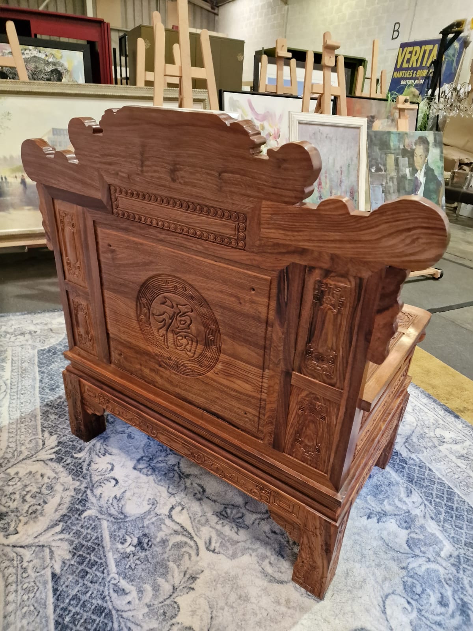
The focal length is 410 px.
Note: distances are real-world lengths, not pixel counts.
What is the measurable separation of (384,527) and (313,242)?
0.98 metres

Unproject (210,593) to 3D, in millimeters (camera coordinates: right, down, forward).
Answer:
(-67, 709, 1042)

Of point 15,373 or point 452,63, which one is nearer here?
point 15,373

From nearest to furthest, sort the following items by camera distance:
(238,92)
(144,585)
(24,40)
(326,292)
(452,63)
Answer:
(326,292), (144,585), (238,92), (24,40), (452,63)

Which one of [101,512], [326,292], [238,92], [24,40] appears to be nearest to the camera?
[326,292]

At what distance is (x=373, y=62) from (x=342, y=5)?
12.8 feet

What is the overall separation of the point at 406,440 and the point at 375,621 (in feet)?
2.40

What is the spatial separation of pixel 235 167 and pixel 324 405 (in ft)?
1.75

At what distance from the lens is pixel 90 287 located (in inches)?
48.7

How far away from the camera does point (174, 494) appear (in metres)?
1.31

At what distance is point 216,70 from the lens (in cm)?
400

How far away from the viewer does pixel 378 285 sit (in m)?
0.73

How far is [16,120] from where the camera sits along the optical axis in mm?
2506

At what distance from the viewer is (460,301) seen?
3.03 metres

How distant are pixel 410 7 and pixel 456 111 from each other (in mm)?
1718

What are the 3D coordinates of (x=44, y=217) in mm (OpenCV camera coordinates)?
(-591, -303, 1260)

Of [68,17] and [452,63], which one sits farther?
[452,63]

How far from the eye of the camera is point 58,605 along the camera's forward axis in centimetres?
100

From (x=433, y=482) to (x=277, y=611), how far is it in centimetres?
73

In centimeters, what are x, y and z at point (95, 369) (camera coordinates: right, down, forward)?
(-46, 18, 134)

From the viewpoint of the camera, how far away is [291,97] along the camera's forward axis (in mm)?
2730

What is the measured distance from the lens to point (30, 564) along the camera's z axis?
1.09 m

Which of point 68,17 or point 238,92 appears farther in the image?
point 68,17
